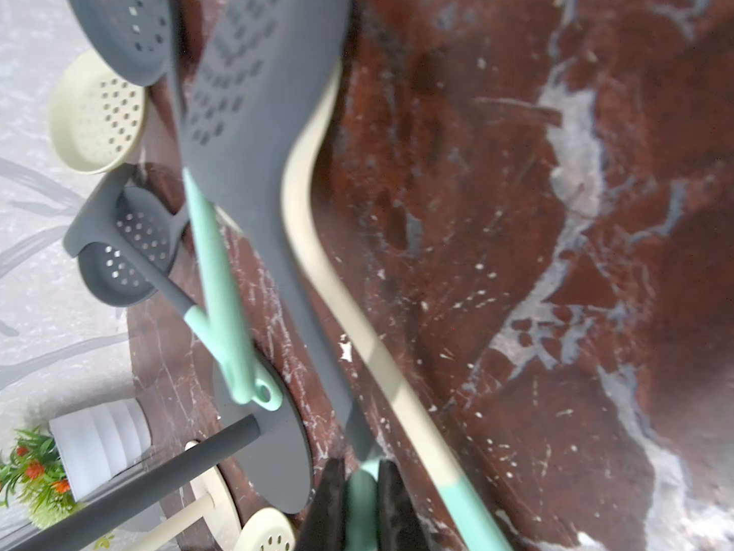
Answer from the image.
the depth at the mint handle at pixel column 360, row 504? 8.1 cm
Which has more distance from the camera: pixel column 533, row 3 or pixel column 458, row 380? pixel column 458, row 380
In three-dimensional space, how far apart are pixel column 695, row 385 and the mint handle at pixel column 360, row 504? 9.4 cm
